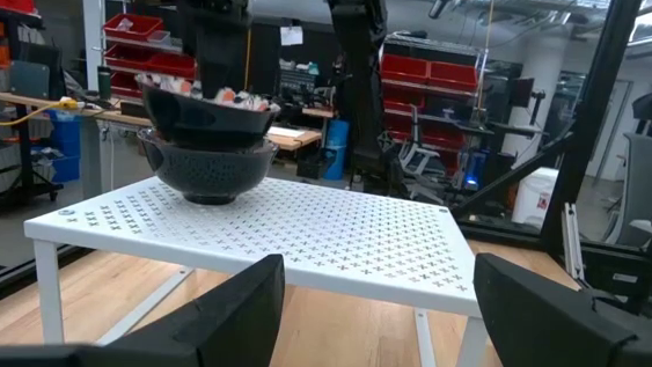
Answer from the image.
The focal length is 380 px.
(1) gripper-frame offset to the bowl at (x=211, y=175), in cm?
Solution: The fingertips will meet the bowl at (x=211, y=175) after a gripper-frame move of 12.1 cm to the left, 2.2 cm down and 19.4 cm forward.
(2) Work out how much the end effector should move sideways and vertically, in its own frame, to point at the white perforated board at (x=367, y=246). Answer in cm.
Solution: The alignment correction needed for the white perforated board at (x=367, y=246) in the tool frame is 0.3 cm to the right and 7.1 cm down.
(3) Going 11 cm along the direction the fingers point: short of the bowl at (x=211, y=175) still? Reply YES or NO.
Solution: YES
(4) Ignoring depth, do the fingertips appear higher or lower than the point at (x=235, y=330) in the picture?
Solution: In the picture, the fingertips appear higher than the point at (x=235, y=330).
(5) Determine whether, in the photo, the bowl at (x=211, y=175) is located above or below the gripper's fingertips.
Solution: The bowl at (x=211, y=175) appears above the gripper's fingertips in the photo.
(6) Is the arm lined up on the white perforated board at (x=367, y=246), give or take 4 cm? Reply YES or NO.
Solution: NO
